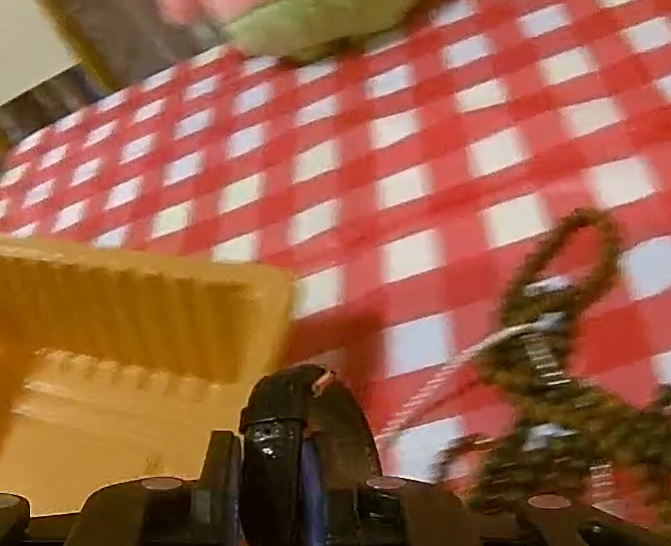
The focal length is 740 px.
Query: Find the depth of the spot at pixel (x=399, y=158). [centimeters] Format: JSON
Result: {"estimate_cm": 41.7}
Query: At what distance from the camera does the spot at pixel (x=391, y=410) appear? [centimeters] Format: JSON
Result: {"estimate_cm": 31.0}
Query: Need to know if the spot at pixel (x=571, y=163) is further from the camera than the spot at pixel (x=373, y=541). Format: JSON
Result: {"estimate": true}
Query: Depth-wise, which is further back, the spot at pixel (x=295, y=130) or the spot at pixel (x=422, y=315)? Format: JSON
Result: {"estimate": "spot at pixel (x=295, y=130)"}
